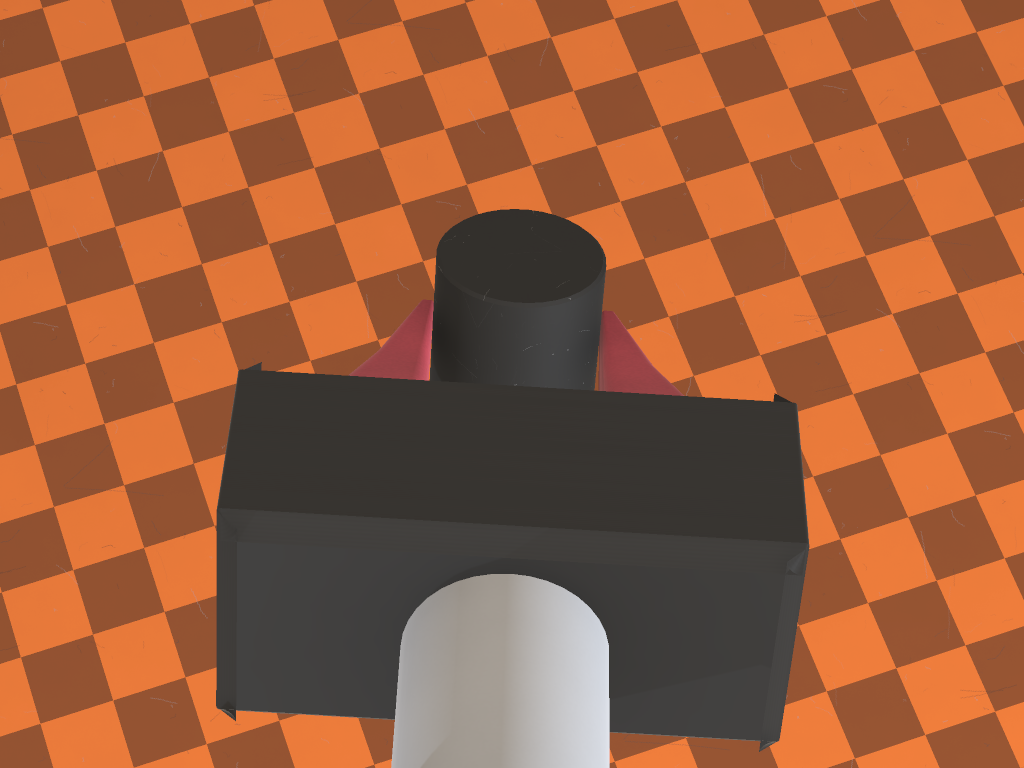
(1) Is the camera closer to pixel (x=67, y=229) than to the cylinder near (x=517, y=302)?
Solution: no
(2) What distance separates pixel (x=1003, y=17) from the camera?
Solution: 195 centimeters
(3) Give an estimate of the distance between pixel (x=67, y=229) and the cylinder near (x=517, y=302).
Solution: 118 centimeters
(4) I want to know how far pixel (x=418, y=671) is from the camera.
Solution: 64 centimeters
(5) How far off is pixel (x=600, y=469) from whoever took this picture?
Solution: 67 centimeters
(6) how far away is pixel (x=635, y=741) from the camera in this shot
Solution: 172 centimeters
